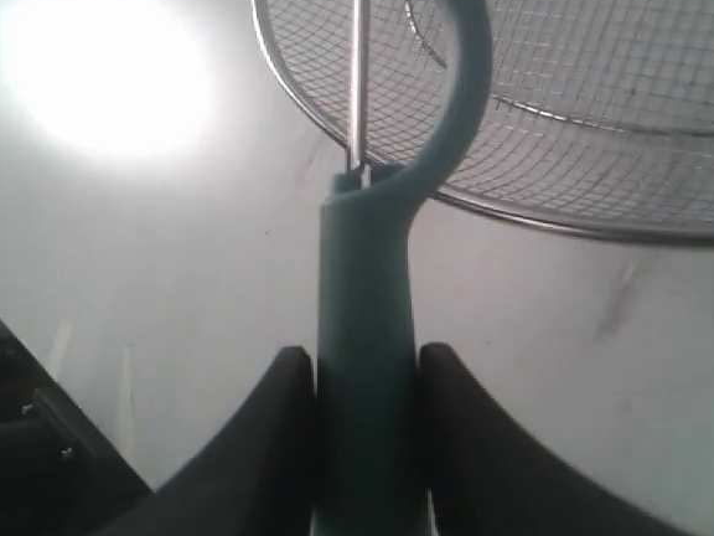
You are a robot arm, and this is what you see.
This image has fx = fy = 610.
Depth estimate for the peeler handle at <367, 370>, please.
The depth is 10 cm.
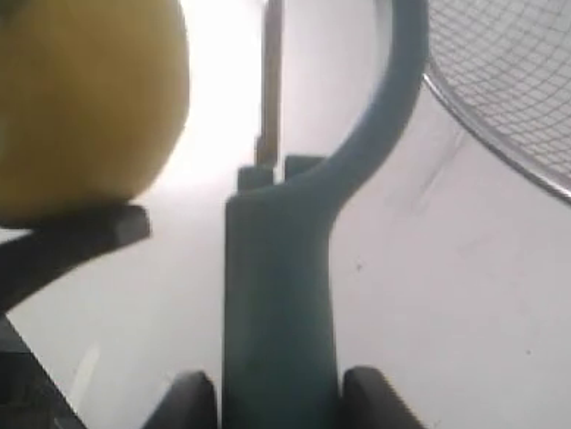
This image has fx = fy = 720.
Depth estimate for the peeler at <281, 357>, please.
The depth is 10 cm.
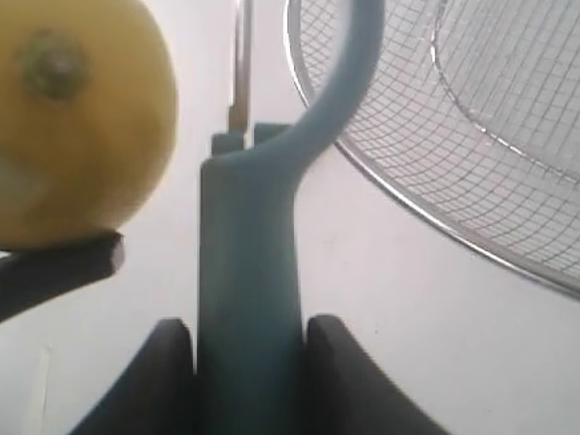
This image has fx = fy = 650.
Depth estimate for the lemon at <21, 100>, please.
The depth is 10 cm.
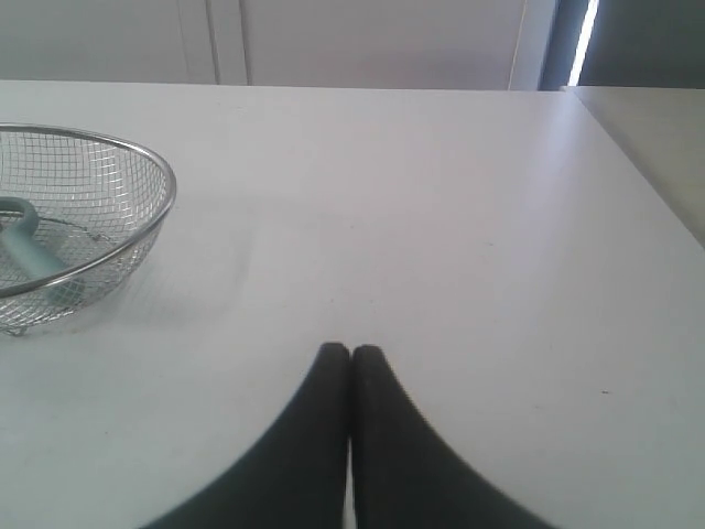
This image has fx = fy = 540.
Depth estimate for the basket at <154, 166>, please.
The depth is 39 cm.
